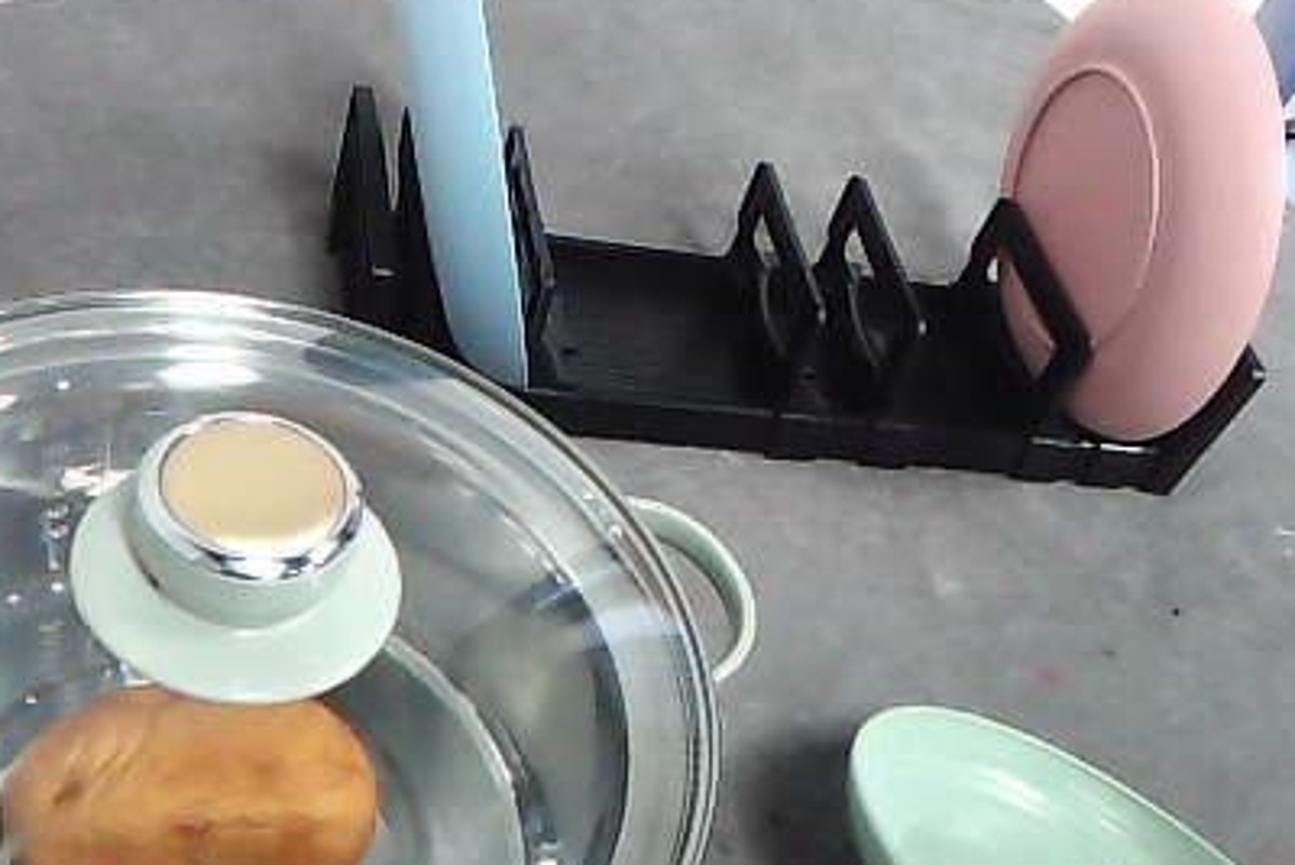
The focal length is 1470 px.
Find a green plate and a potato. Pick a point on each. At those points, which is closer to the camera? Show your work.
Green plate: at (989, 834), depth ~ 53.5 cm
Potato: at (153, 801), depth ~ 36.3 cm
Comparison: 36.3 < 53.5
Closer to the camera: potato
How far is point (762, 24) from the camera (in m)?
0.923
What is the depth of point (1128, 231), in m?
0.613
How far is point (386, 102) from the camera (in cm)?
76.1
